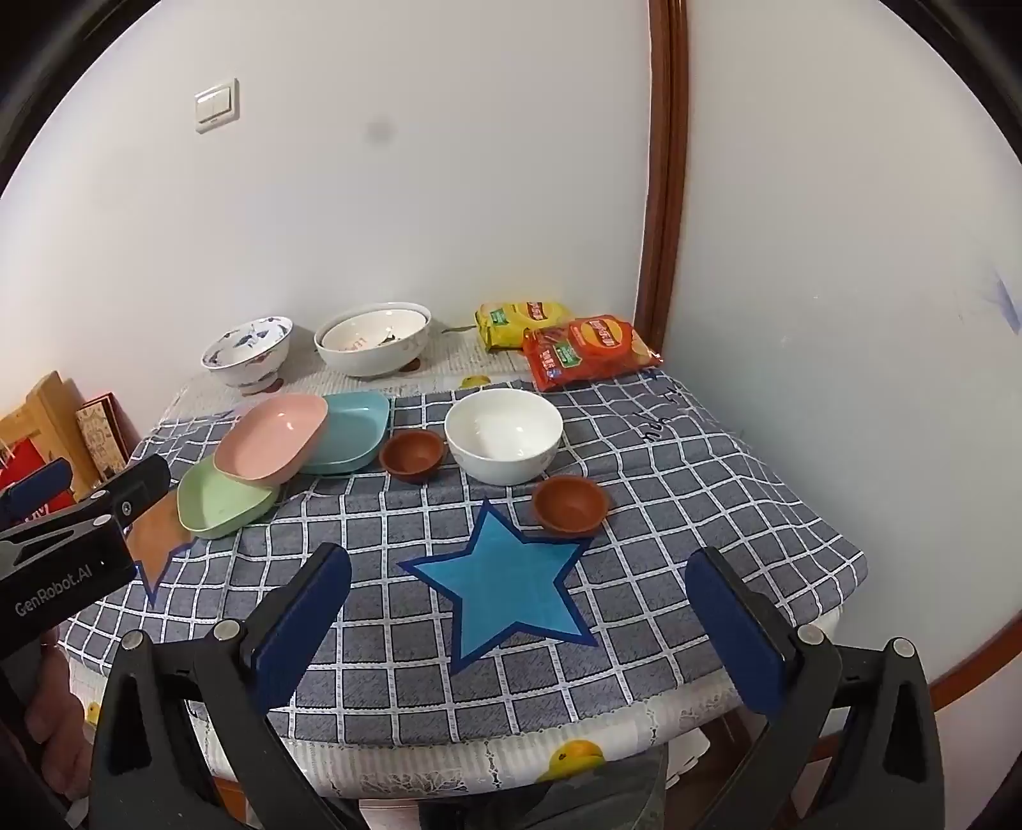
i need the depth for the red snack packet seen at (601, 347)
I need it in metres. ~0.554 metres.
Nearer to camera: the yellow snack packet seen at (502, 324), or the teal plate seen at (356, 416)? The teal plate.
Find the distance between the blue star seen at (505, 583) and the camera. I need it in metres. ~0.321 metres.
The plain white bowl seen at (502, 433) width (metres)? ~0.118 metres.
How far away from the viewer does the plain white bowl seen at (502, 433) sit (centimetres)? ~44.5 centimetres.
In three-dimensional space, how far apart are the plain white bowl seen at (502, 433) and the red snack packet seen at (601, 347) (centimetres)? ~21.7 centimetres.
